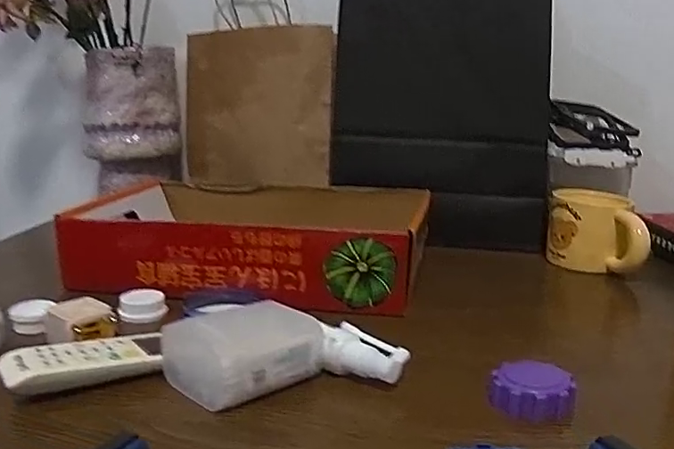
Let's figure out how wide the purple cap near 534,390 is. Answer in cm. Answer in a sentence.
Measured across, the purple cap near 534,390 comes to 5.2 cm.
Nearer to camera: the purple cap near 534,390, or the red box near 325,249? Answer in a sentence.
Weighing the purple cap near 534,390 against the red box near 325,249 for camera distance, the nearer is the purple cap.
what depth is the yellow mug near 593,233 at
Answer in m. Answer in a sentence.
From where the picture was taken, the yellow mug near 593,233 is about 0.680 m away.
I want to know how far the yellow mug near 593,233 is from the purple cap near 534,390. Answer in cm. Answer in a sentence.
Between the yellow mug near 593,233 and the purple cap near 534,390, the distance is 35.3 cm.
